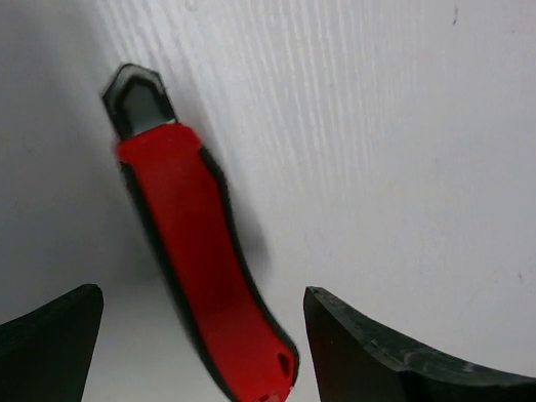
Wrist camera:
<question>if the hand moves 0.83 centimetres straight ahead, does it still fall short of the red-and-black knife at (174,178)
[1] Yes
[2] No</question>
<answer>[1] Yes</answer>
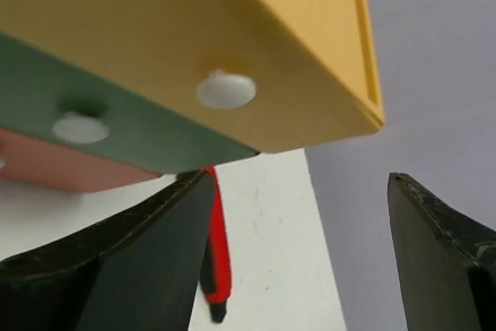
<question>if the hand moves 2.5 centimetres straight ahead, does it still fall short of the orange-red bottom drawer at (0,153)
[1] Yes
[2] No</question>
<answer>[1] Yes</answer>
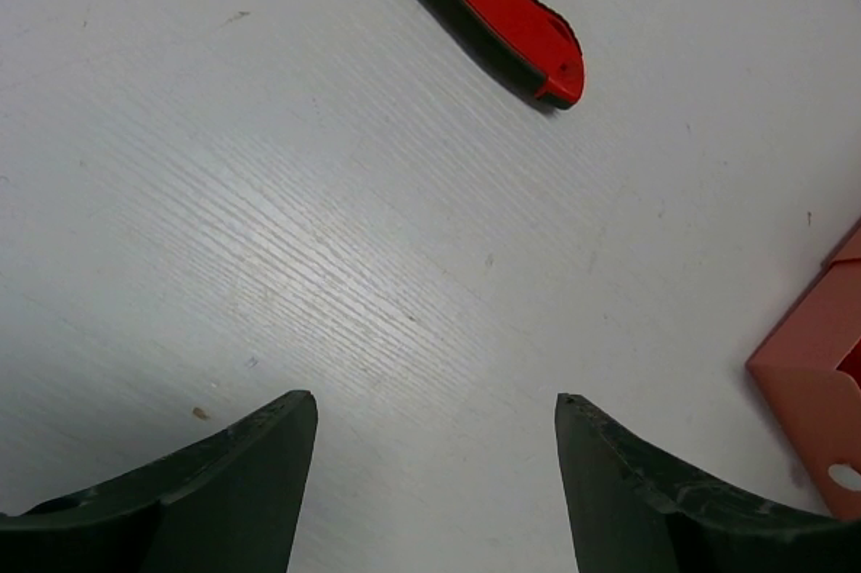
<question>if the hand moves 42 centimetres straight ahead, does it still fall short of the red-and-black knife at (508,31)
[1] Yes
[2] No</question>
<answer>[2] No</answer>
